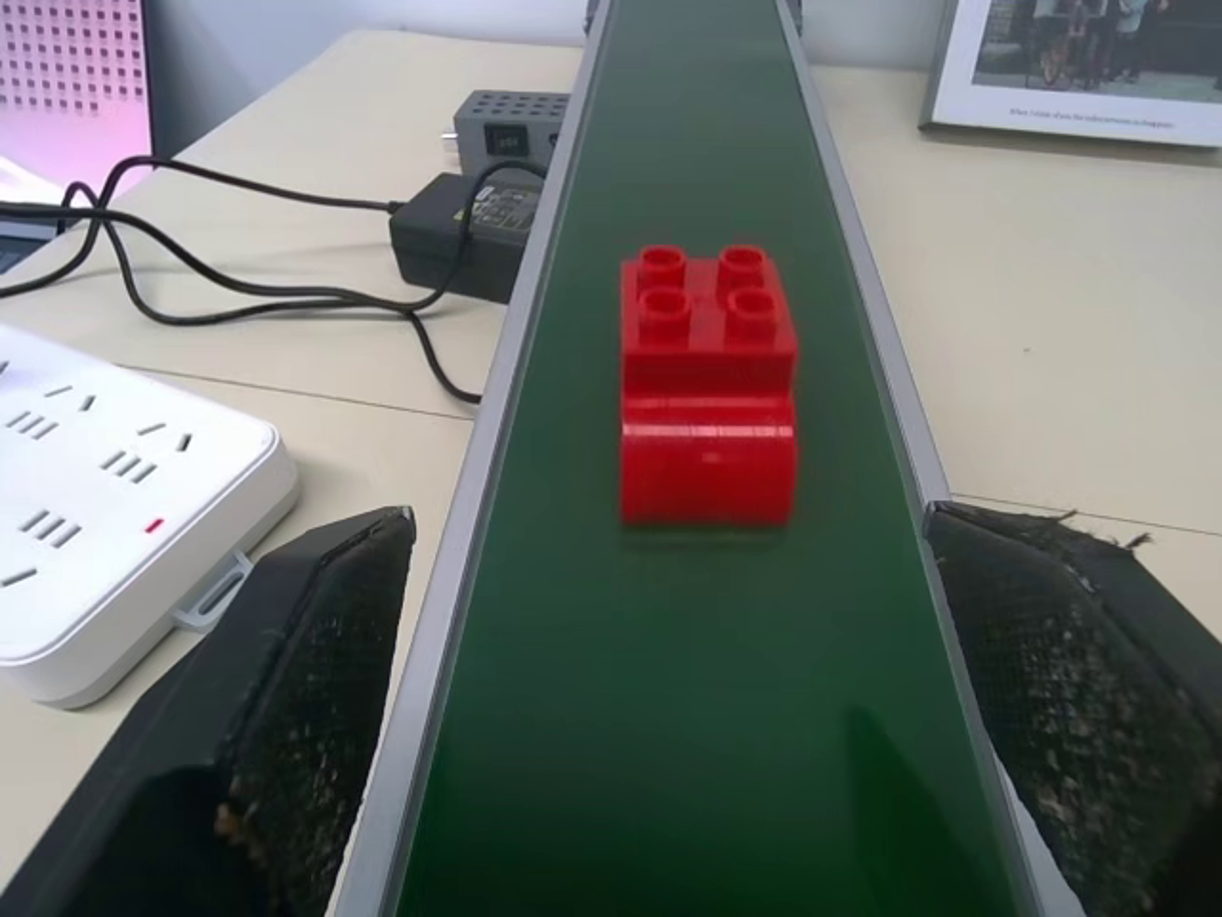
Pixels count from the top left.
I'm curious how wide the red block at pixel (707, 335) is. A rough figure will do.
Best guess: 3 cm.

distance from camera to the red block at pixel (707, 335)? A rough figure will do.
13 cm, roughly.

